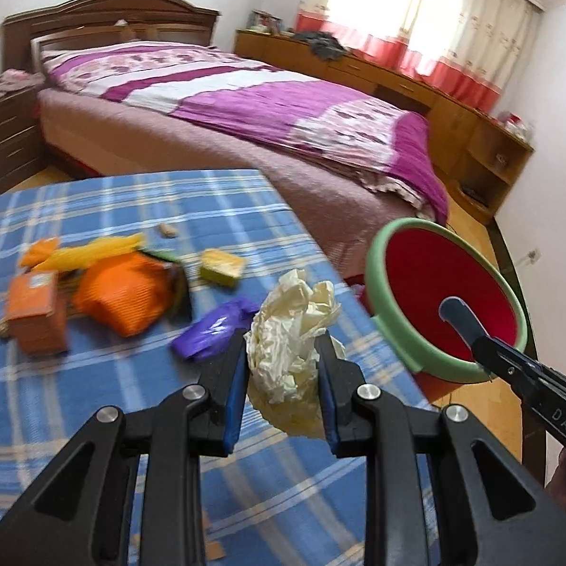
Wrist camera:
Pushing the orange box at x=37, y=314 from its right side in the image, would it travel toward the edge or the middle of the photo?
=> the edge
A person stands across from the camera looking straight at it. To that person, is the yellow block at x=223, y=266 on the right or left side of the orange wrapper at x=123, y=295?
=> left
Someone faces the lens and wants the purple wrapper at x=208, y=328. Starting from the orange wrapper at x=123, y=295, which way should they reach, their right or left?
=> left
